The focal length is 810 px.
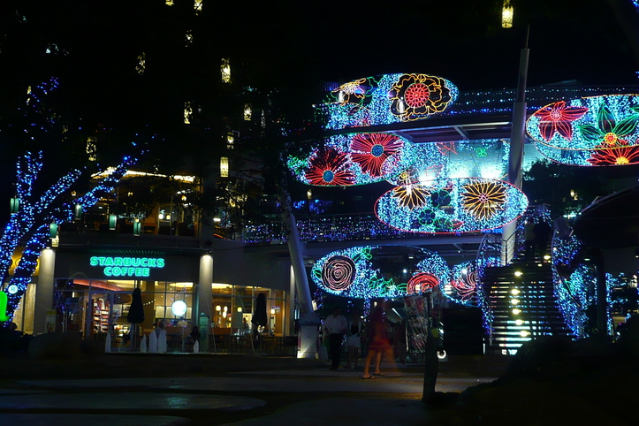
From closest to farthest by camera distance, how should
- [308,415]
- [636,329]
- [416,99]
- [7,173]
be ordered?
[308,415], [636,329], [7,173], [416,99]

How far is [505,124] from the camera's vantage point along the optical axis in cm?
3225

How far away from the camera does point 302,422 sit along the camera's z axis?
7222 millimetres

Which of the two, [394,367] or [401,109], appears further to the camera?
[401,109]

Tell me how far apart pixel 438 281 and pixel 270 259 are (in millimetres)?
14860

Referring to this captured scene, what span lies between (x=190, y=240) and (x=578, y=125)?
1938cm

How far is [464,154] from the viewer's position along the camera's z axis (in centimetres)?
3687

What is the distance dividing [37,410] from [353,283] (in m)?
22.5

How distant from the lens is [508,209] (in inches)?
919

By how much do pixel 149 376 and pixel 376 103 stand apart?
1678 centimetres

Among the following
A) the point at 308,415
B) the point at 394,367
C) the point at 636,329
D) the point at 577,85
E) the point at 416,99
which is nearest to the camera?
the point at 308,415

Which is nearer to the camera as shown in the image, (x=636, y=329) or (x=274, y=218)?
(x=636, y=329)

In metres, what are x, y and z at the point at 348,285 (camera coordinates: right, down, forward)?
(1.08, 2.69, 29.91)

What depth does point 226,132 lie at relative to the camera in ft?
52.6

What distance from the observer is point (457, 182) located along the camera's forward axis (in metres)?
25.3

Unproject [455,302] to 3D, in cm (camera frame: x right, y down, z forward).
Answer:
(510, 336, 3015)

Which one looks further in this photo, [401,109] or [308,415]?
[401,109]

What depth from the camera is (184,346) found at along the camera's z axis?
29.3 meters

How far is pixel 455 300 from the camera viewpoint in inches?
1169

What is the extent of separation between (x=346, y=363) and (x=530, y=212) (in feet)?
24.7

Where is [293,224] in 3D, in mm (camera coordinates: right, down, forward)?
(-843, 393, 26867)

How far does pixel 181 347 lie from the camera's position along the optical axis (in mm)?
30299

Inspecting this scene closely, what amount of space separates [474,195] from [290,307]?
67.8 feet
